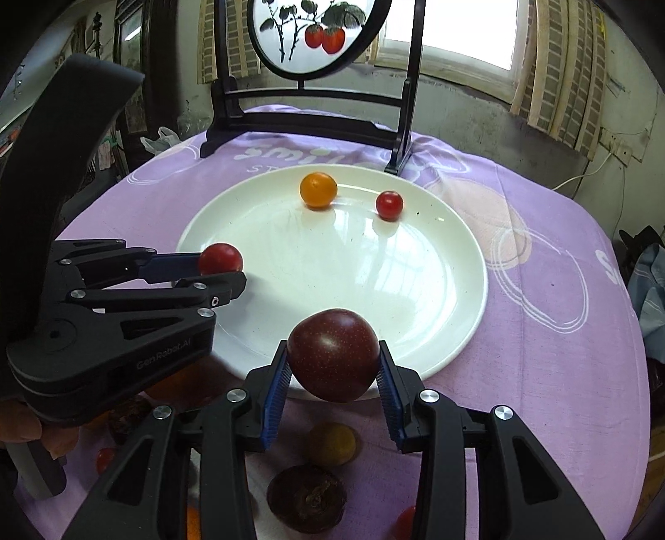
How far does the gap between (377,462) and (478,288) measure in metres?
0.138

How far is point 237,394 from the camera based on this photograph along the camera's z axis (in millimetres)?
73

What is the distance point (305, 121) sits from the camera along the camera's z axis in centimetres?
35.7

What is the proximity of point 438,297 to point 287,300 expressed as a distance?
4.62 inches

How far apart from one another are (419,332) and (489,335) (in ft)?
0.215

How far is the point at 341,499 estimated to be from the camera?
9.7 centimetres

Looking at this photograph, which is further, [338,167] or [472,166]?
[472,166]

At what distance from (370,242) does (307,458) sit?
0.183 m

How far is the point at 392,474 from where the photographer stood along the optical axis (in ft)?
0.383

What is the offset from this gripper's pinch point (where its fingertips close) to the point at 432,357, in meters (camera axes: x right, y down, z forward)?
(0.056, 0.007, 0.008)

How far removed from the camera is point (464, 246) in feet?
0.677

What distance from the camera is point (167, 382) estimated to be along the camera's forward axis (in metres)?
0.118

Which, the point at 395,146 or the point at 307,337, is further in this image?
the point at 395,146

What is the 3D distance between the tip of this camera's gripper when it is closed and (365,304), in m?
0.067

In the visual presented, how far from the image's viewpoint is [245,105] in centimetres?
97.8

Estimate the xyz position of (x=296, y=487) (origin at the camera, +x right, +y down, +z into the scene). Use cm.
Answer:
(-1.9, 10.2, 9.7)

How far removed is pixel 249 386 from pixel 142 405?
112mm

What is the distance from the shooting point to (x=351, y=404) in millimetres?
145

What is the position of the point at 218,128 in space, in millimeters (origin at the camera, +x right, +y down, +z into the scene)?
(-220, -293, 388)

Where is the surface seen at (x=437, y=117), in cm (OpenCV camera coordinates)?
(37.9, -60.4, 73.9)

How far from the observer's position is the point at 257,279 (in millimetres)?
199

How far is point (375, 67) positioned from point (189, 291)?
1.005 m

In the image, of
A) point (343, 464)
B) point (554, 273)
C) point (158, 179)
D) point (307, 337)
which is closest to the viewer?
point (307, 337)

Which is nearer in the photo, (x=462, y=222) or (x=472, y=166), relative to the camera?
(x=462, y=222)

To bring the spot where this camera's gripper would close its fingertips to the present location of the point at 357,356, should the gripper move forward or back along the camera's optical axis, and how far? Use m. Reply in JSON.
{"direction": "back", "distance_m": 0.032}

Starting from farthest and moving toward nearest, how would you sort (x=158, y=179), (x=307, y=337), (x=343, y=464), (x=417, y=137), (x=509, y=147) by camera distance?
(x=509, y=147), (x=417, y=137), (x=158, y=179), (x=343, y=464), (x=307, y=337)

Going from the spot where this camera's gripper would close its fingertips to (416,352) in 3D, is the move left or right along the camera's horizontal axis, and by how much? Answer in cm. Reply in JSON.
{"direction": "right", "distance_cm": 5.2}
